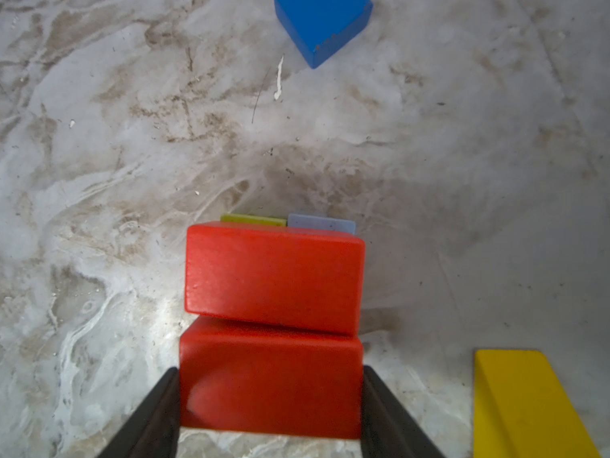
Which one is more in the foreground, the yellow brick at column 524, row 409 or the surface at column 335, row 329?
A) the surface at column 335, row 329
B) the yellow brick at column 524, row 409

A

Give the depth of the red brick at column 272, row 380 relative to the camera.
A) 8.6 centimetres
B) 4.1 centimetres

A

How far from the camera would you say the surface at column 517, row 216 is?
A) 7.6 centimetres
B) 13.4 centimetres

B

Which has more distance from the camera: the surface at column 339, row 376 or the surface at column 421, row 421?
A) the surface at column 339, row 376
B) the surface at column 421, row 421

B

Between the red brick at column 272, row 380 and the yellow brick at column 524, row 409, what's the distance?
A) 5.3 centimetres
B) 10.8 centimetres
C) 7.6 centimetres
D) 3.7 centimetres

B

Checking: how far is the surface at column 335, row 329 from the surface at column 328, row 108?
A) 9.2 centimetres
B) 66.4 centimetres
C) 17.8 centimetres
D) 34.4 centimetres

A

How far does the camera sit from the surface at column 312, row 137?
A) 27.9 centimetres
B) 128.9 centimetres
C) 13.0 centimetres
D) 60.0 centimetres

C

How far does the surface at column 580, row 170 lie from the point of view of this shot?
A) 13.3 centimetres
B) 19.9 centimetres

A

